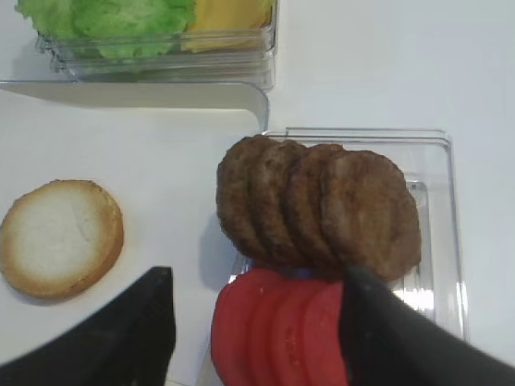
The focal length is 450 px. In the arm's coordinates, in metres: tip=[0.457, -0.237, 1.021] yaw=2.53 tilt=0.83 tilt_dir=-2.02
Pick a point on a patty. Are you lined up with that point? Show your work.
Patty: pixel (370, 216)
Spot straight below the gripper: (301, 362)
Offset right in the picture ≈ 0.048 m
Offset up in the picture ≈ 0.091 m
Picture right, in the arm's axes = (cos(yaw), sin(yaw)) = (cos(2.53), sin(2.53)) = (-0.819, 0.574)
Picture up, in the arm's axes = (-sin(yaw), cos(yaw)) = (-0.574, -0.819)
Move = offset right × picture right + offset up × picture up = 0.048 × (-0.819, 0.574) + 0.091 × (-0.574, -0.819) = (-0.092, -0.047) m
Target = tip + move = (0.457, -0.237) + (-0.092, -0.047) = (0.365, -0.284) m
Distance to move = √((-0.092)² + (-0.047)²) = 0.103 m
Lined up (within 0.02 m)? 0.103 ≥ 0.02, so no
